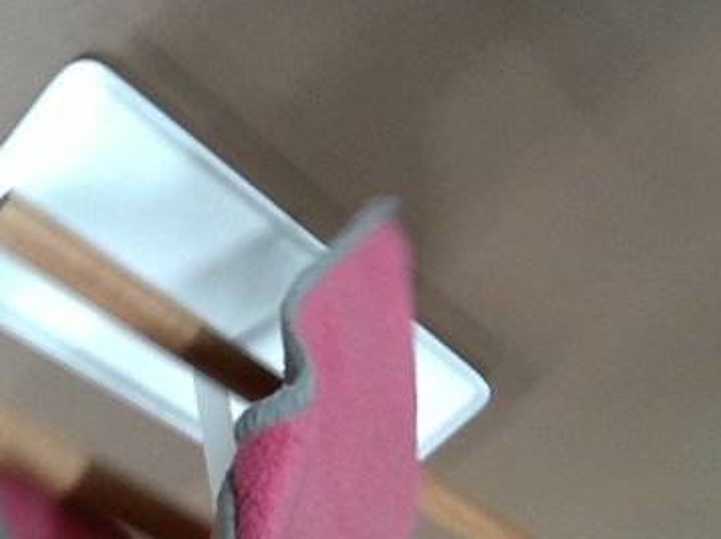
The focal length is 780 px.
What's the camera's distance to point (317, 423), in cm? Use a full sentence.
Relative to the camera, point (317, 423) sits at a depth of 17.8 cm.
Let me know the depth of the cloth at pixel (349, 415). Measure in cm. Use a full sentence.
The z-distance from the camera to the cloth at pixel (349, 415) is 19.7 cm.
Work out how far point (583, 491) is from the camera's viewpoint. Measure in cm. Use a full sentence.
Point (583, 491) lies at roughly 44.3 cm from the camera.
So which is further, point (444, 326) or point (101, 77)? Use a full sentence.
Between point (444, 326) and point (101, 77), the more distant from the lens is point (444, 326).
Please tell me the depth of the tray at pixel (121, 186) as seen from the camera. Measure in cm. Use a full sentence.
The distance between the lens and the tray at pixel (121, 186) is 29.1 cm.
